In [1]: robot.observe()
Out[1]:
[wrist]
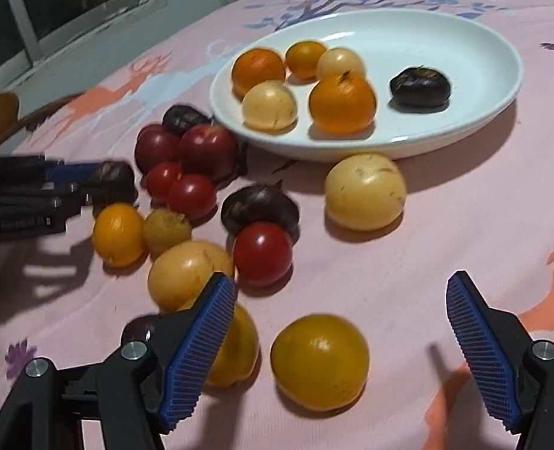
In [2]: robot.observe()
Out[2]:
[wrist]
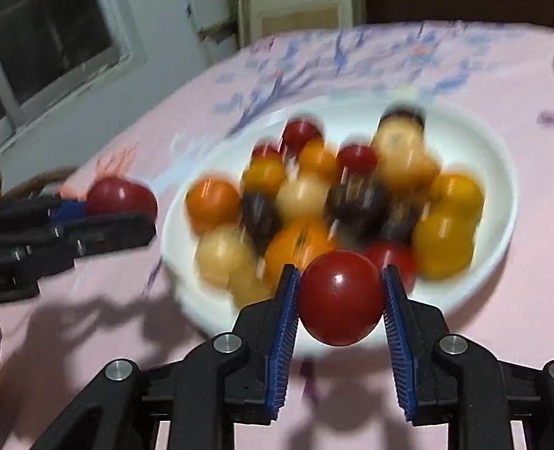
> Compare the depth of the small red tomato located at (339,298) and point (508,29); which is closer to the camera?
the small red tomato located at (339,298)
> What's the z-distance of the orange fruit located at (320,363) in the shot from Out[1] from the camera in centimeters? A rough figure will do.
around 12 cm
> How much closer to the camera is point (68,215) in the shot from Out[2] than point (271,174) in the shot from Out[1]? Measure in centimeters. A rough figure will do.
5 cm
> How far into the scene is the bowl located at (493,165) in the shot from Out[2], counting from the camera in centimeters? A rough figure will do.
around 22 cm
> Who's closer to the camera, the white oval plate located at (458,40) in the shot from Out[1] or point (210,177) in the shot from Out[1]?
point (210,177) in the shot from Out[1]
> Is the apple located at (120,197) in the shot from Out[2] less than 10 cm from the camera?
nope
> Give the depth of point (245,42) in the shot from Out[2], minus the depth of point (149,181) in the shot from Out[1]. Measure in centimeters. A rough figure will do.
133 cm
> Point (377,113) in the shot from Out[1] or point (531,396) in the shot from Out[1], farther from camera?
point (377,113) in the shot from Out[1]
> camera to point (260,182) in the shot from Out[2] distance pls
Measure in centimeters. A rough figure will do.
around 28 cm
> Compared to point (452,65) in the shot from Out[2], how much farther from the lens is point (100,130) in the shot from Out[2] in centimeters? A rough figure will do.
around 87 cm
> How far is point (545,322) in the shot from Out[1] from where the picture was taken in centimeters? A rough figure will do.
around 12 cm
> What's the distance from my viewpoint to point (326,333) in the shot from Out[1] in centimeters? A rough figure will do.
around 12 cm
